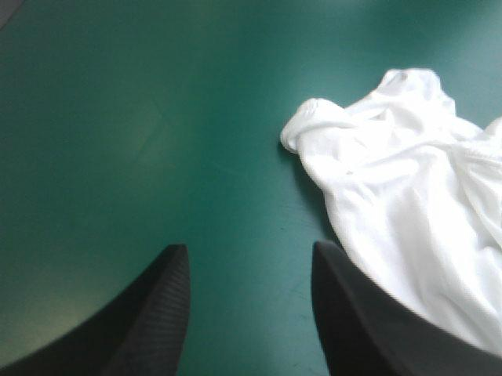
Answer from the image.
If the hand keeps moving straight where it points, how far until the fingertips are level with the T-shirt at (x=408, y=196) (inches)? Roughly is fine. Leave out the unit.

6

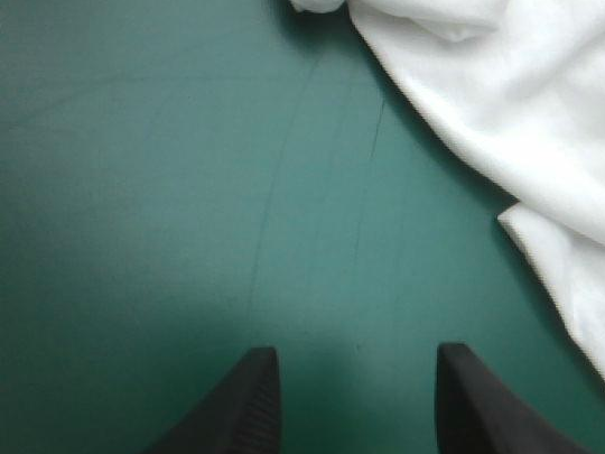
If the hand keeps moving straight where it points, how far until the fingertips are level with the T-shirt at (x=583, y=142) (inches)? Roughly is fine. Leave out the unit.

4

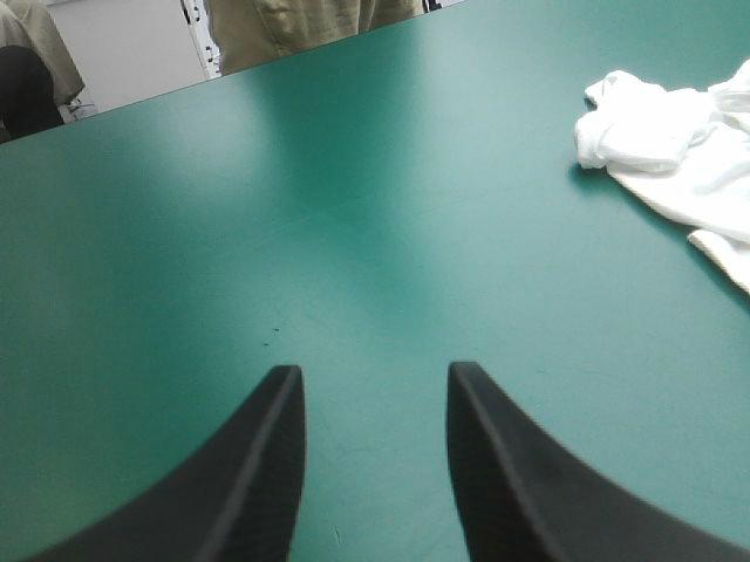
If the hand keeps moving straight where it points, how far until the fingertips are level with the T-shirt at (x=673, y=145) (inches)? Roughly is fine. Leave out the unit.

14

